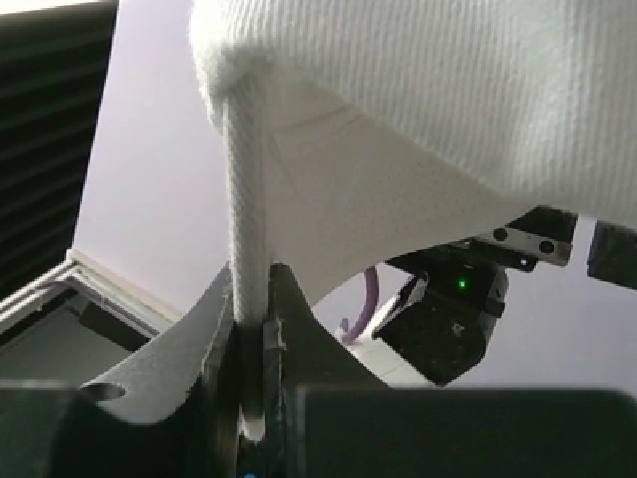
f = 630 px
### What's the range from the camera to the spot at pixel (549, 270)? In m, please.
0.767

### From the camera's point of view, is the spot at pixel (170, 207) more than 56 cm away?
yes

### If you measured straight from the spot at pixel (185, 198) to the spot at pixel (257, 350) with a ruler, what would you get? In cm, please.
89.2

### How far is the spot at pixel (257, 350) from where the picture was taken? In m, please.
0.091

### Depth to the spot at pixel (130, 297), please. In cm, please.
107.3

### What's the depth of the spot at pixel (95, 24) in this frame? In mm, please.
2687

